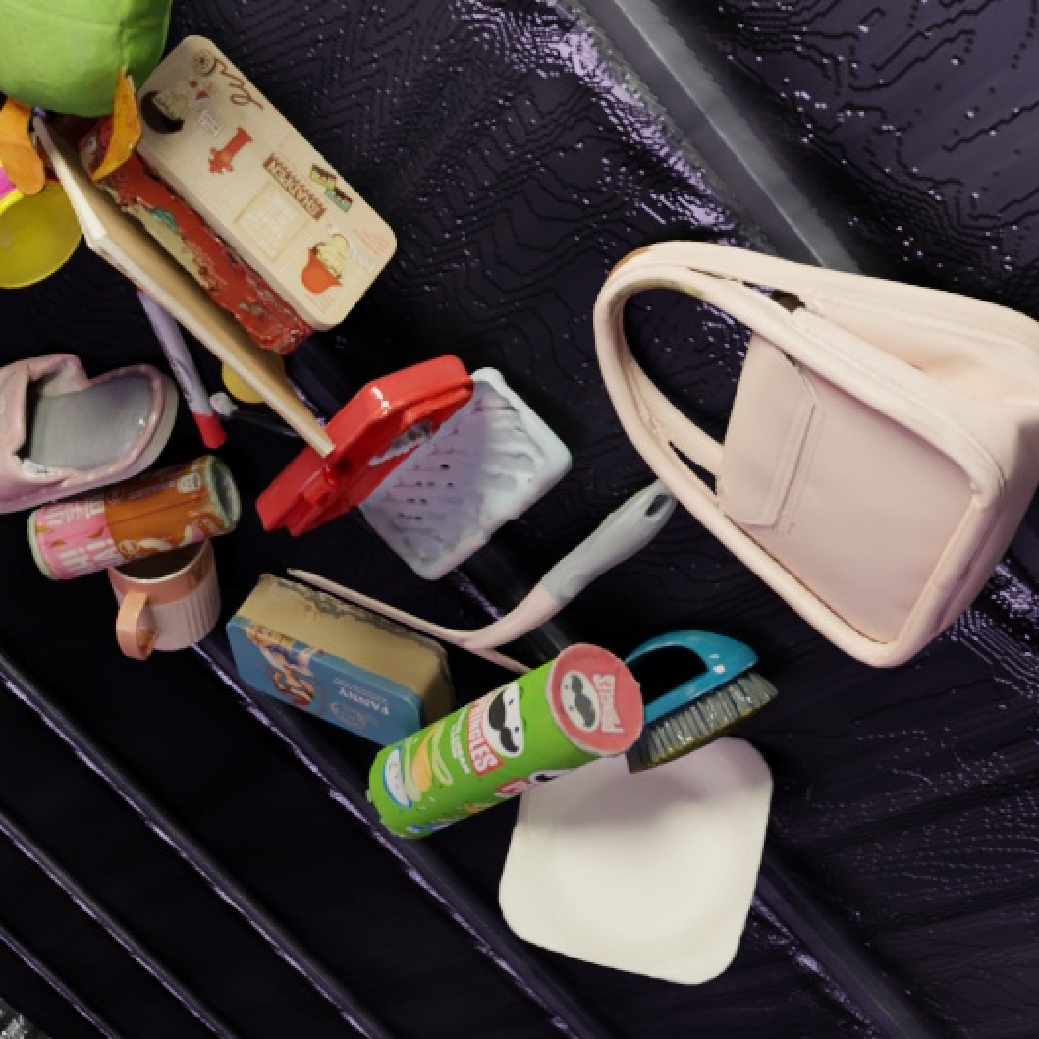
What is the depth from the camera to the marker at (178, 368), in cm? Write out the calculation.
Opposite edges: (147, 292), (218, 449)
Actual span across the view: about 11.7 cm
Span in pixels = sqrt((218 - 147)^2 + (449 - 292)^2) = 172 px
Focal length: about 1800 px
Distance from the camera = focal length * actual span / span in pixels = 1800 * 11.7 / 172 = 122.4 cm
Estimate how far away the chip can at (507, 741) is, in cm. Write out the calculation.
Opposite edges: (380, 819), (638, 680)
Actual span across the view: about 19.5 cm
Span in pixels = sqrt((638 - 380)^2 + (819 - 680)^2) = 293 px
Distance from the camera = focal length * actual span / span in pixels = 1800 * 19.5 / 293 = 119.8 cm
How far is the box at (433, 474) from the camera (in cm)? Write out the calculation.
Opposite edges: (265, 528), (454, 359)
Actual span across the view: about 15.6 cm
Span in pixels = sqrt((454 - 265)^2 + (528 - 359)^2) = 254 px
Distance from the camera = focal length * actual span / span in pixels = 1800 * 15.6 / 254 = 110.6 cm
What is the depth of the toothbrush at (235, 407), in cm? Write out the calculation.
Opposite edges: (208, 396), (295, 437)
Actual span across the view: about 6.2 cm
Span in pixels = sqrt((295 - 208)^2 + (437 - 396)^2) = 96 px
Distance from the camera = focal length * actual span / span in pixels = 1800 * 6.2 / 96 = 116.2 cm
